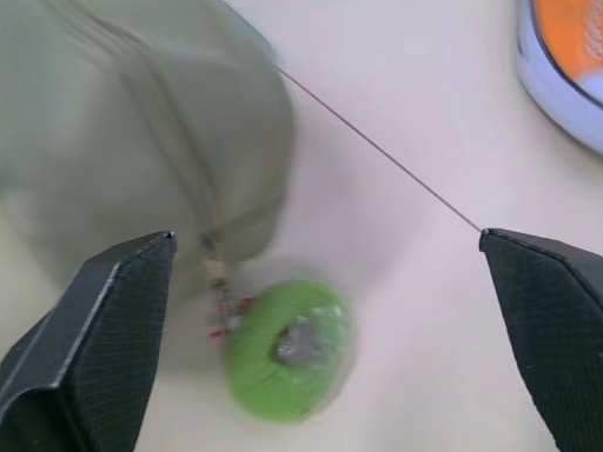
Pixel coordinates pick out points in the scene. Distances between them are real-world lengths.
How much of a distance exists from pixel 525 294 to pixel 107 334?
0.071 metres

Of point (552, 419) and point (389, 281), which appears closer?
point (552, 419)

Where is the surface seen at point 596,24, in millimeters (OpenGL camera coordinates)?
(227, 155, -360)

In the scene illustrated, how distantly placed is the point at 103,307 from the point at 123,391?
0.014m

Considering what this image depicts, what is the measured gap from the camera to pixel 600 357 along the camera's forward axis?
0.217 feet

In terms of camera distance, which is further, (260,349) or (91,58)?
(260,349)

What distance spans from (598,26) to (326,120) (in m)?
0.226

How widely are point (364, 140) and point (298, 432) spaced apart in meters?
0.193

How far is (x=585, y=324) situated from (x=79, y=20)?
0.480ft

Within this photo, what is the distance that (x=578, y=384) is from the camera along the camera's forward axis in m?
0.071

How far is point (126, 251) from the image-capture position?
83mm

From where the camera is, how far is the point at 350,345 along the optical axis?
23.4 cm

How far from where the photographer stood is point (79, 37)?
13.1 centimetres

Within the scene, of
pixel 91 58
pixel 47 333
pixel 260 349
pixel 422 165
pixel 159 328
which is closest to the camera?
pixel 47 333

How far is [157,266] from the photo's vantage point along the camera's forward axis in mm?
90

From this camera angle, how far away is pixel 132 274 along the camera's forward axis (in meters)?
0.076

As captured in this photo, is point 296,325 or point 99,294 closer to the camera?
point 99,294

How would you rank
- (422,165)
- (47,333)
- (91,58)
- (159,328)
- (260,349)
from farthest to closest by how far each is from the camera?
(422,165) → (260,349) → (91,58) → (159,328) → (47,333)

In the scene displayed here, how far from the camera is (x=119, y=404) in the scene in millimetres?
68

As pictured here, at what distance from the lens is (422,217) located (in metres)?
0.288

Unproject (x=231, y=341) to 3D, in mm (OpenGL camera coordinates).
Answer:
(-34, -57, -227)

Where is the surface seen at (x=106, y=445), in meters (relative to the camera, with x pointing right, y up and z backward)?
(-0.027, -0.031, -0.064)
